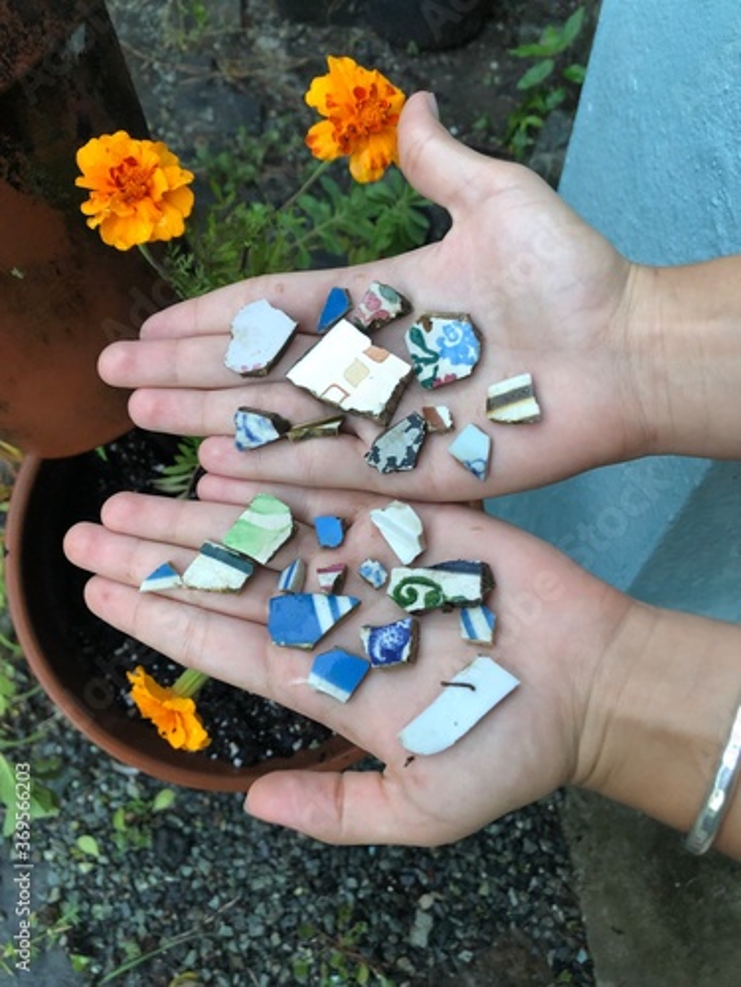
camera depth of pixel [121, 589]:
0.558m
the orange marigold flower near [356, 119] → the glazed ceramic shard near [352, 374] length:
0.089m
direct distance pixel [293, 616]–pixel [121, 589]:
0.066m
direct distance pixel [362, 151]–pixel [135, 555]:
0.166m
